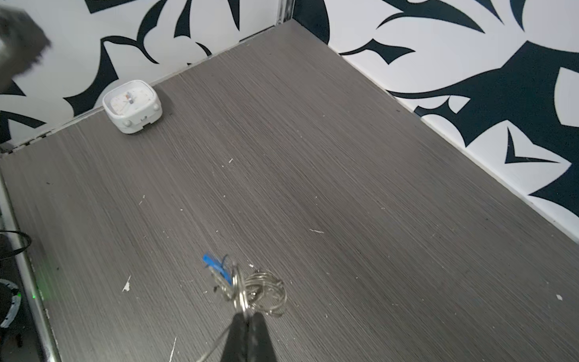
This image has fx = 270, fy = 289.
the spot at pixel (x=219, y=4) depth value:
595 mm
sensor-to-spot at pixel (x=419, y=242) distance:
465 mm
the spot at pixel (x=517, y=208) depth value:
534 mm
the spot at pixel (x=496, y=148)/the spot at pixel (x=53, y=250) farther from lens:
The spot at pixel (x=496, y=148)
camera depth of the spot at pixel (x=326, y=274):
411 mm
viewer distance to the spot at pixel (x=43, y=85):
435 mm
